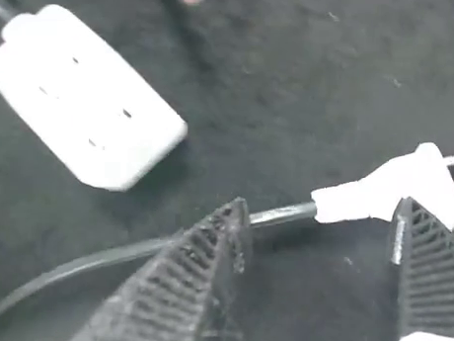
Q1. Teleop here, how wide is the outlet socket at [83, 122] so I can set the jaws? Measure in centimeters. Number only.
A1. 3.1

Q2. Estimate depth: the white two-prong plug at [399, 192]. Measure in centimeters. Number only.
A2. 13.3

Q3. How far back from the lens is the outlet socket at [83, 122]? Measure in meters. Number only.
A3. 0.123

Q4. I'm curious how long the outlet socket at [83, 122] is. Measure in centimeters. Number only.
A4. 6.0

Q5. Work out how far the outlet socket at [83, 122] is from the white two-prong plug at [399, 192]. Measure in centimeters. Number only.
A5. 9.2

